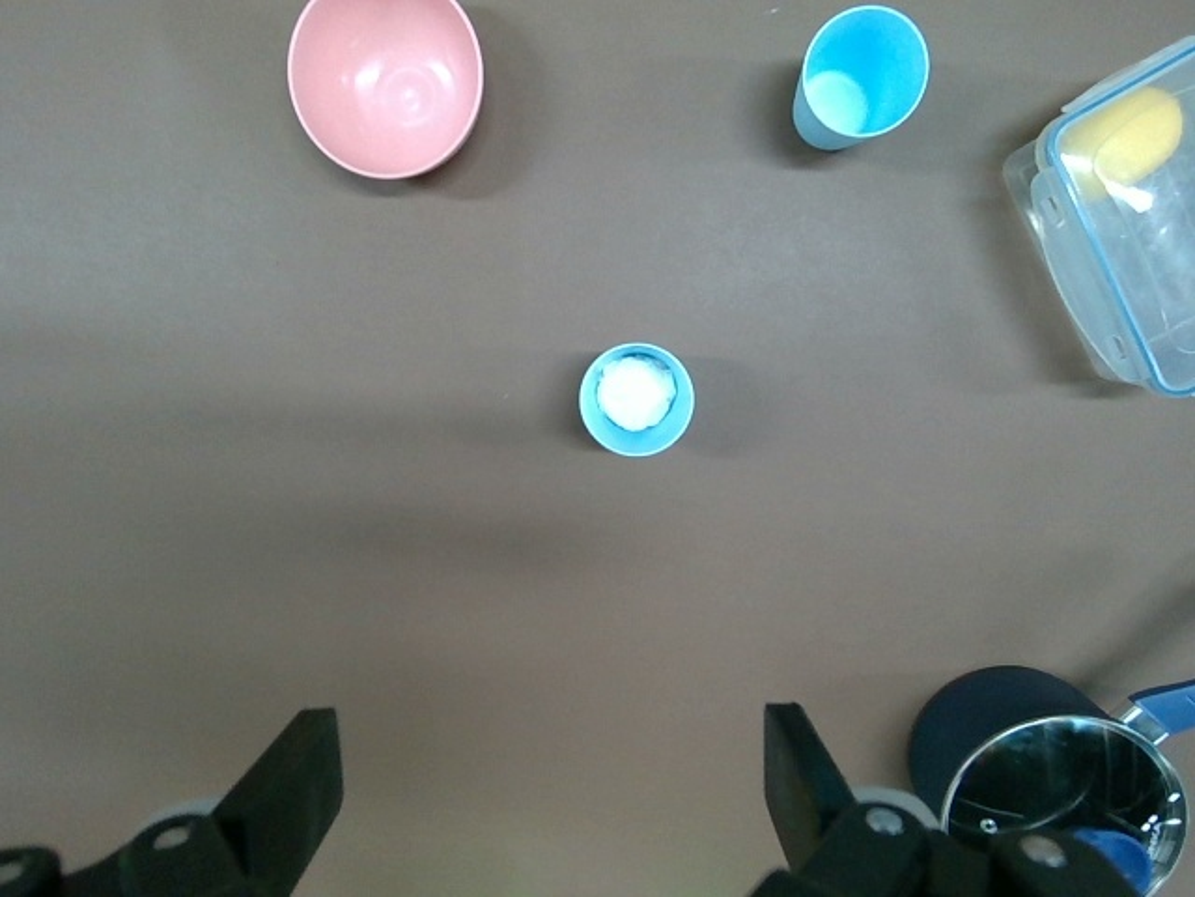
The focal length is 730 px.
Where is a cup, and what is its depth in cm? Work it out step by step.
Pixel: (645, 440)
Edges: (579, 400), (693, 400)
Size in pixels = 693 - 579 = 114 px
Actual size ≈ 8.1 cm
Depth = focal length * actual size / size in pixels = 730 * 8.1 / 114 = 51.9 cm
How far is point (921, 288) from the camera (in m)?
0.539
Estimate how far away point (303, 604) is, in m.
0.614
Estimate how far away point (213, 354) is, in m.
0.581
